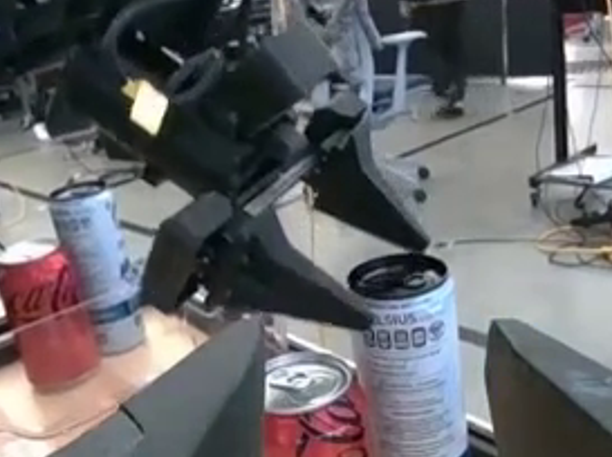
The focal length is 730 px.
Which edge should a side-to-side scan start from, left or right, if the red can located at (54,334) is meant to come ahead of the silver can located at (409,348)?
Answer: Left.
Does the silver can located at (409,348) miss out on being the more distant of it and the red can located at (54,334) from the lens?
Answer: Yes.
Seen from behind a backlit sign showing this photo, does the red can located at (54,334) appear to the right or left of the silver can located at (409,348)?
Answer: Right.
